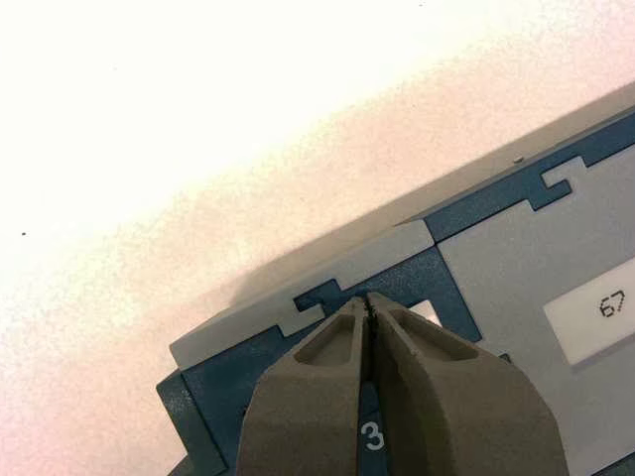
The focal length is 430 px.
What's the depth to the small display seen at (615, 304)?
5.6 in
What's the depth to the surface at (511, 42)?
8.9 in
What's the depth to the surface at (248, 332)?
5.6 in
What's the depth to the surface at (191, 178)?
9.0 in
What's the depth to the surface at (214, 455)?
5.5 in
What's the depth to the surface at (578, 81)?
8.8 in
